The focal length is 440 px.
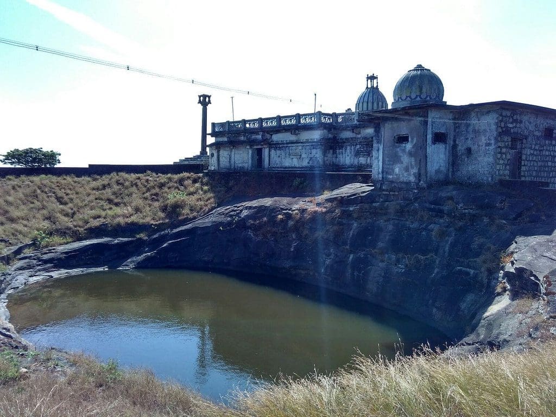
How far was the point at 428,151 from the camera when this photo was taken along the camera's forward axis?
59.7 ft

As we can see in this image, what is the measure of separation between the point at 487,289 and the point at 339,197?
9172mm

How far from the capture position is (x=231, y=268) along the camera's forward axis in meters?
24.4

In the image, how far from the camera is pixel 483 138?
57.7 feet

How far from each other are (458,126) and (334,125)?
9792 mm

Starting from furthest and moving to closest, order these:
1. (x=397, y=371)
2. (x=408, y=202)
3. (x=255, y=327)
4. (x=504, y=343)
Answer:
(x=408, y=202)
(x=255, y=327)
(x=504, y=343)
(x=397, y=371)

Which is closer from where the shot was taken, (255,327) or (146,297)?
(255,327)

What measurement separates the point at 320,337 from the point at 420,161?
870cm

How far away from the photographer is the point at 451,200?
54.9 feet

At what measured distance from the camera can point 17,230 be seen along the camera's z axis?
2461 centimetres

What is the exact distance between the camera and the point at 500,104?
55.2 feet

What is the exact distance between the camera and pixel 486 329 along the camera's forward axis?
35.6ft

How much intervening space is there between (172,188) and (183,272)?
8.85 m

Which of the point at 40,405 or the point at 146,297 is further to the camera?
the point at 146,297

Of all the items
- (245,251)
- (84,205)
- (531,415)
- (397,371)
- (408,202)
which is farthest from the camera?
(84,205)

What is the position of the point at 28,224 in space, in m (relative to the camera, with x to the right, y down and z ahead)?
(-14.43, 0.93, 25.42)

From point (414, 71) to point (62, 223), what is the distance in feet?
70.9

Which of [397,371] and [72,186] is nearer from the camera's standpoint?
[397,371]

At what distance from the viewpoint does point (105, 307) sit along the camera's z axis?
18.0 meters

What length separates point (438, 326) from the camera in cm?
1423

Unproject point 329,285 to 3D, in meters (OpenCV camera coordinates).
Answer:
(2.34, 3.46, 19.81)

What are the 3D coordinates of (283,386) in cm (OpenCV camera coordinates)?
(10, 300, 741)

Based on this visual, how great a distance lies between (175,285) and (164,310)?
154 inches
